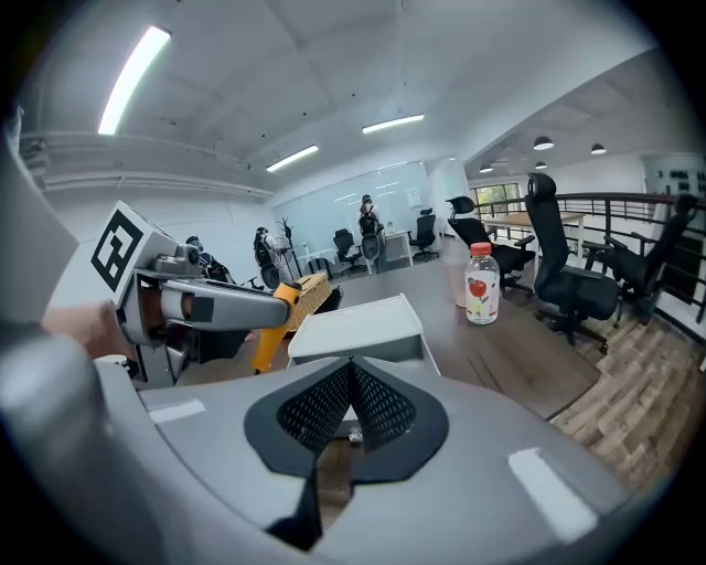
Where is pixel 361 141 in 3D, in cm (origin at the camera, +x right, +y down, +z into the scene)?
(20.8, -334.9, 343.3)

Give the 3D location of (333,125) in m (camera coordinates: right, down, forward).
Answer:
(-0.432, -3.450, 2.974)

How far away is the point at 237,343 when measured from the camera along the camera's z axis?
0.14 meters

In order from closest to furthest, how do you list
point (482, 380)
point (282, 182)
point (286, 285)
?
point (286, 285) < point (482, 380) < point (282, 182)

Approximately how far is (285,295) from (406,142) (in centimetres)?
477.0

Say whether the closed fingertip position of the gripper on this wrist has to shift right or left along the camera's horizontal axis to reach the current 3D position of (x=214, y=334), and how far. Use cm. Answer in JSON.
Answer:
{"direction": "left", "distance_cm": 12.7}

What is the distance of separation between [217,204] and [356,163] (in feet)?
11.26

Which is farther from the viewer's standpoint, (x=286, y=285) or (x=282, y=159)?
(x=282, y=159)

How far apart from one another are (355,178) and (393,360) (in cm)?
436.2

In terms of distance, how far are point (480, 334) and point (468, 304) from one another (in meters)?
0.07

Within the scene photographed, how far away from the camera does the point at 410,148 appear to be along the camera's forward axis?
10.945 feet

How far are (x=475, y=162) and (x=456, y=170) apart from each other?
0.71 m

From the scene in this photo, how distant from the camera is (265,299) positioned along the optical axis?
12.5cm

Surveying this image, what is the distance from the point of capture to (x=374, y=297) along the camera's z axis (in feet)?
1.96

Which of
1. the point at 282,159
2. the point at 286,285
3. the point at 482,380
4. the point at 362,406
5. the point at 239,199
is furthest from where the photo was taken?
the point at 239,199

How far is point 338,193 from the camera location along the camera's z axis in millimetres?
3948

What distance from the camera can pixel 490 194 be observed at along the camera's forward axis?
360.3 cm

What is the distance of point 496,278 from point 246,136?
177.75 inches

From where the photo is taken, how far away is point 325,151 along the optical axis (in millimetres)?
3631

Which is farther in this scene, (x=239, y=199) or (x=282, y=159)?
(x=239, y=199)

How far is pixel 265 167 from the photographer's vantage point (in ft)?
12.22

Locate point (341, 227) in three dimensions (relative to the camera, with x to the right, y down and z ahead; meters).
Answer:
(-0.292, -1.274, 4.144)

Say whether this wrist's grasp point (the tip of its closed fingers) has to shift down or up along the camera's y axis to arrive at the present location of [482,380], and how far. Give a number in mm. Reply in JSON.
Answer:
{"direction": "down", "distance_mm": 103}

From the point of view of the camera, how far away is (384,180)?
3.67 metres

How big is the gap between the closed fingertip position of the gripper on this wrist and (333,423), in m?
0.04

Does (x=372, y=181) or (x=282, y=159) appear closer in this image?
(x=282, y=159)

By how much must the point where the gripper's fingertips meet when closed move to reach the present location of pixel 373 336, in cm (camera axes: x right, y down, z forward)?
(4.3, 4.8, 17.3)
